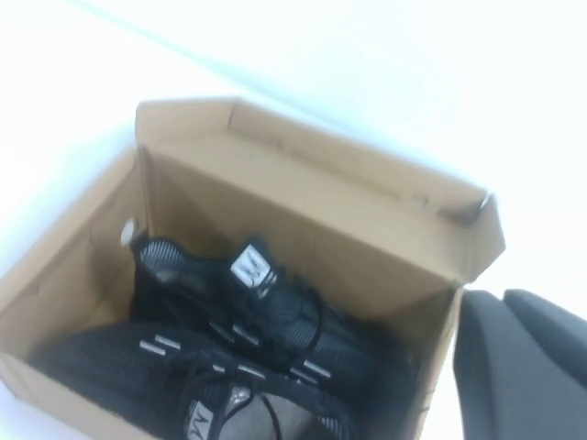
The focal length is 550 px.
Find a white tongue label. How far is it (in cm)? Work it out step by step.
Pixel: (251, 268)
Endpoints: (239, 255), (262, 279)
Span in the image = √((262 − 239)² + (279 − 255)²) = 33 px
Real span ≈ 2.8 cm
Depth = focal length × real span ÷ span in the image = 550 × 2.8 ÷ 33 = 46.7 cm
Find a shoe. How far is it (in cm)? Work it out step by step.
Pixel: (268, 316)
Endpoints: (134, 253), (404, 360)
Span in the image = √((404 − 134)² + (360 − 253)²) = 290 px
Real span ≈ 25.1 cm
Depth = focal length × real span ÷ span in the image = 550 × 25.1 ÷ 290 = 47.6 cm
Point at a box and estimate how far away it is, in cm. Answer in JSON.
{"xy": [390, 234], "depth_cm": 48.9}
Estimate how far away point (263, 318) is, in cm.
46.7
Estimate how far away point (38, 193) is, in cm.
63.5
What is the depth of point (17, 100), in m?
0.729
